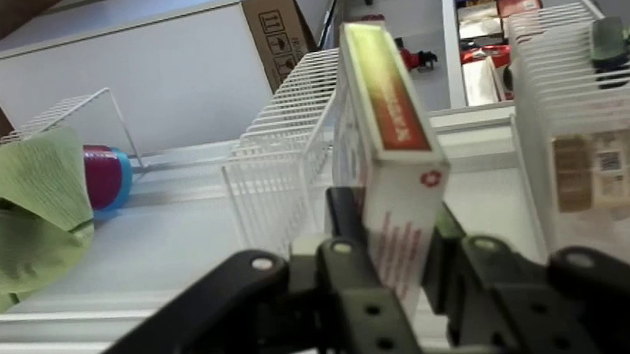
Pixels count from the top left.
In three-dimensional space, how far apart are the bottle at pixel (x=628, y=164) and the book at pixel (x=397, y=108)?
Answer: about 0.7 feet
What is the depth value of pixel (x=76, y=66)?
Answer: about 4.2 feet
Of pixel (x=475, y=24) and pixel (x=416, y=59), is the latter farther from the camera? Reply YES or NO.
Answer: YES
